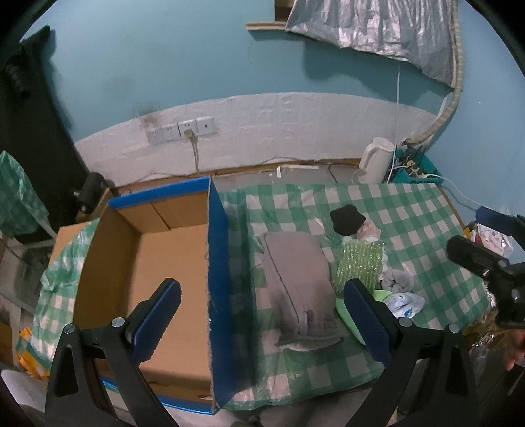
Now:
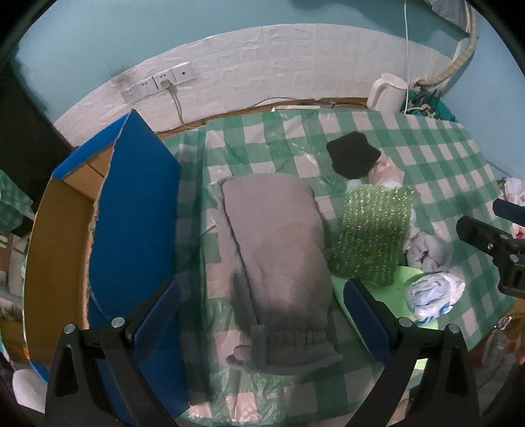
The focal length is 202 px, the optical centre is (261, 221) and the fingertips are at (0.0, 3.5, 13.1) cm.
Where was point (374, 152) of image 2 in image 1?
[361, 217]
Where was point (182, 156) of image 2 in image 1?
[227, 211]
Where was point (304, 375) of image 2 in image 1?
[321, 356]
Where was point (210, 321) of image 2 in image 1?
[259, 324]
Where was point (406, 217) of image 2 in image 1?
[379, 259]
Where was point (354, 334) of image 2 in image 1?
[351, 334]
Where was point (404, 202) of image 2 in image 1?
[378, 250]
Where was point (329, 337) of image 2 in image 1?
[336, 326]
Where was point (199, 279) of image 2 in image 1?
[251, 298]
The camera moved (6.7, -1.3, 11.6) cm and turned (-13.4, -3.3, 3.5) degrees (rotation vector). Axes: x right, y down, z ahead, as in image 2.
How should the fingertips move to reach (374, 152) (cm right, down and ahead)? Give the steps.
Match in image 1: (361, 217)
Lens distortion: too large to triangulate
Depth ~ 20.7 cm
Right of the camera ~ 13.8 cm
Down from the camera ~ -8.4 cm
From the fingertips = (right, down, depth) - fingertips = (13.8, -8.4, 20.7) - (0.0, 3.5, 13.1) = (13.8, -11.9, 7.6) cm
Between the fingers? no
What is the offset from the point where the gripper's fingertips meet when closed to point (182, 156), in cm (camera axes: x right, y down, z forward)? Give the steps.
Match in image 1: (227, 211)
Lens distortion: too large to triangulate
Depth ~ 26.4 cm
Right of the camera ~ -11.4 cm
Down from the camera ~ -9.4 cm
From the fingertips = (right, down, depth) - fingertips = (-11.4, -9.4, 26.4) - (0.0, 3.5, 13.1) = (-11.4, -12.9, 13.3) cm
Between the fingers? no
